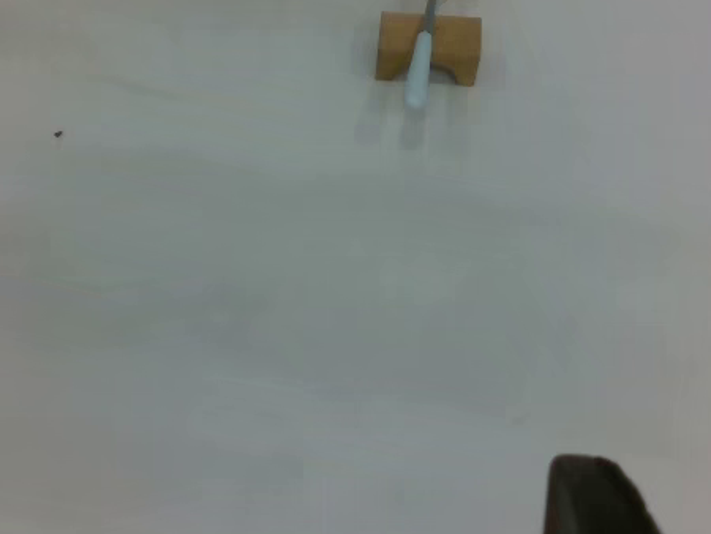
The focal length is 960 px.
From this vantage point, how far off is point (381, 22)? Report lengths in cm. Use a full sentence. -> From the lens, point (381, 22) is about 56.9 cm away.
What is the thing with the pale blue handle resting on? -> a brown wooden block
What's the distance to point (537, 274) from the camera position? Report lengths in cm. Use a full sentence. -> The distance between the lens and point (537, 274) is 52.3 cm.
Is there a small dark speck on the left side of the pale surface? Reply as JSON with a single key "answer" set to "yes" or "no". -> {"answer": "yes"}
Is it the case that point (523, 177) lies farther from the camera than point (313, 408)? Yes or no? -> Yes.
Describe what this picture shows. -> A brown block with an arched notch sits on a plain pale surface with a light blue-handled utensil lying across it, and a dark gripper part shows at the lower right.
